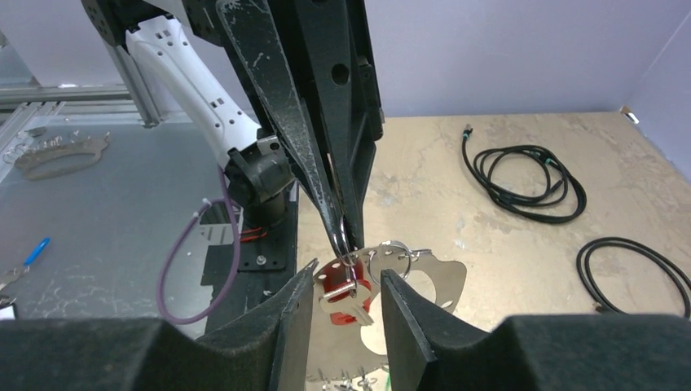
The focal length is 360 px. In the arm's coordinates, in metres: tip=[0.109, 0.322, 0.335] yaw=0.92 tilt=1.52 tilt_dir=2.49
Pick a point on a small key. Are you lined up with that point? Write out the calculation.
Small key: at (349, 305)
Spot straight below the gripper: (347, 285)
Gap right in the picture: about 0.001 m
Gap up in the picture: about -0.004 m
Picture right, in the arm's axes = (cos(yaw), sin(yaw)) = (cos(0.92), sin(0.92)) = (0.606, 0.796)
Picture up, in the arm's axes = (-sin(yaw), cos(yaw)) = (-0.796, 0.606)
Move = gap right * picture right + gap up * picture up = 0.001 * (0.606, 0.796) + (-0.004) * (-0.796, 0.606) = (0.004, -0.002) m
Goal = tip + move = (0.109, 0.322) + (0.004, -0.002) = (0.113, 0.320) m
Distance to move = sqrt(0.004^2 + (-0.002)^2) = 0.004 m
Lined up (within 0.02 m)? 0.004 < 0.02, so yes
